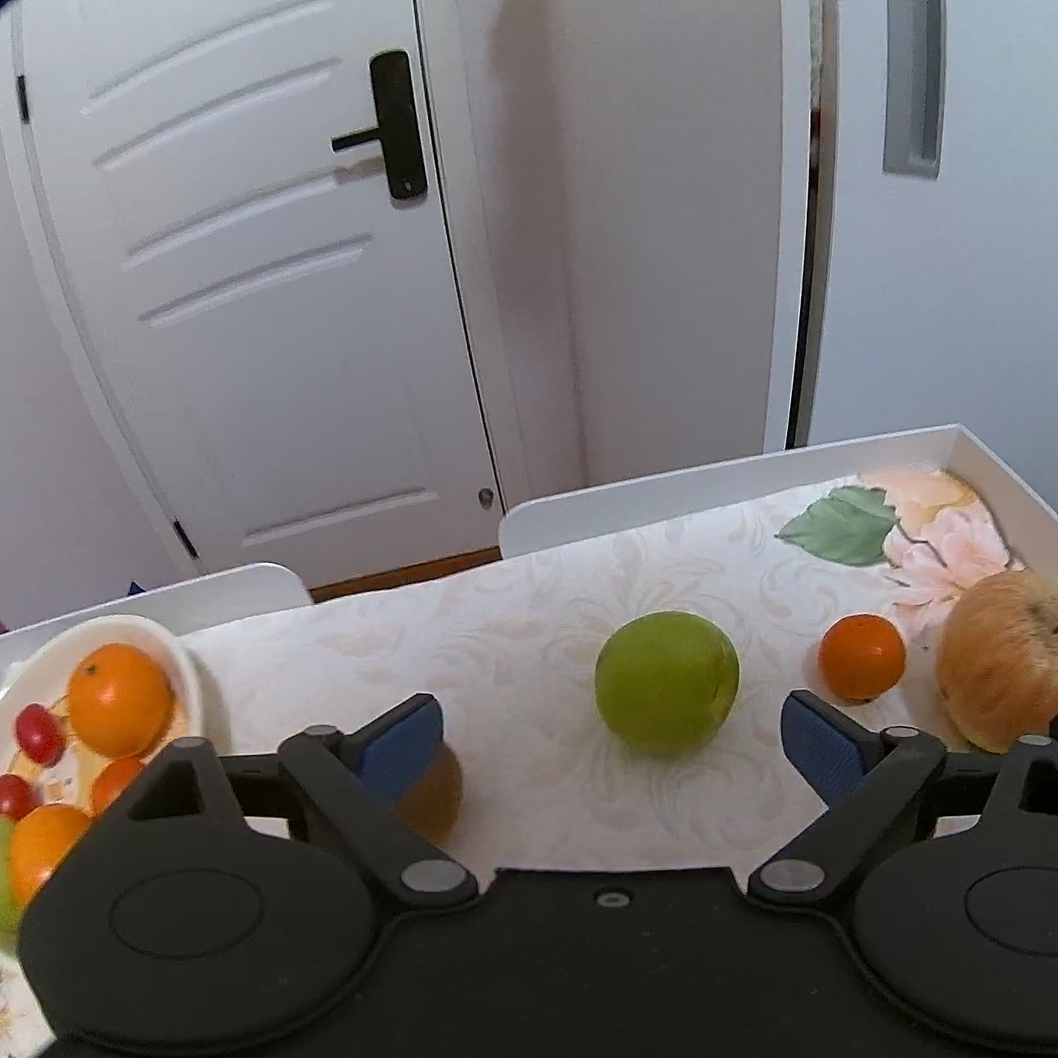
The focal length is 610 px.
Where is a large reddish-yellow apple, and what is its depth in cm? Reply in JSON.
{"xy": [1017, 657], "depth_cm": 17.5}
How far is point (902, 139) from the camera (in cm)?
25.9
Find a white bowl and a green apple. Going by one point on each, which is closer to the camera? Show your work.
White bowl: at (185, 668), depth: about 22.2 cm
Green apple: at (667, 682), depth: about 20.0 cm
Depths: 20.0 < 22.2
Answer: green apple
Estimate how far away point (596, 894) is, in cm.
6.0
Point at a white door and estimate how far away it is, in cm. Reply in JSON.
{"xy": [281, 286], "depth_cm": 87.9}
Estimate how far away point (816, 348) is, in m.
0.35
